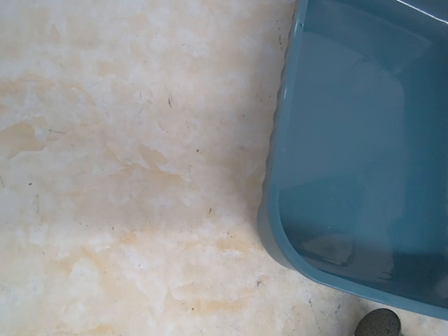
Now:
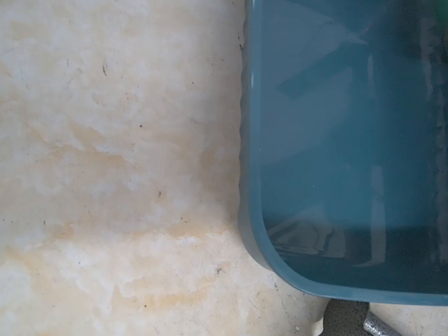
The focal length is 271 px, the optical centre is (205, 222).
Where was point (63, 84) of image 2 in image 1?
[135, 112]
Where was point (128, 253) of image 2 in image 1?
[180, 260]
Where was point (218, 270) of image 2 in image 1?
[258, 282]
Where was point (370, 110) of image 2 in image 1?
[404, 147]
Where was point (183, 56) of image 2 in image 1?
[235, 92]
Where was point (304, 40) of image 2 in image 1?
[343, 82]
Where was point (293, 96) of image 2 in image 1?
[332, 130]
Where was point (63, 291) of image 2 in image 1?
[124, 289]
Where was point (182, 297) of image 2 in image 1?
[225, 304]
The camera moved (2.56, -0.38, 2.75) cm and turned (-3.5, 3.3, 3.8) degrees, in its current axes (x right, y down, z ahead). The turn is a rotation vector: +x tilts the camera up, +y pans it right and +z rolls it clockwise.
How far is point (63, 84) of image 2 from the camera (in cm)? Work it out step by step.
In image 1: (135, 112)
Lens distortion: small, but non-square pixels can throw off triangulation
Depth by eye ≈ 21.0 cm
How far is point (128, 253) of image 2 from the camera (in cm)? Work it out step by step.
In image 1: (180, 260)
Lens distortion: small
Without the rotation = (180, 260) rotated by (3.5, -3.3, -3.8) degrees = (166, 246)
Shift in x = 166 - 128 = 38 px
Pixels from centre = 166 - 205 = -39 px
Depth = (focal length * move right - pixels from centre * move ahead) / shift = (271 * 2.56 - (-39) * 2.75) / 38 = (693.76 - (-107.25)) / 38 = 801.01 / 38 = 21.1 cm
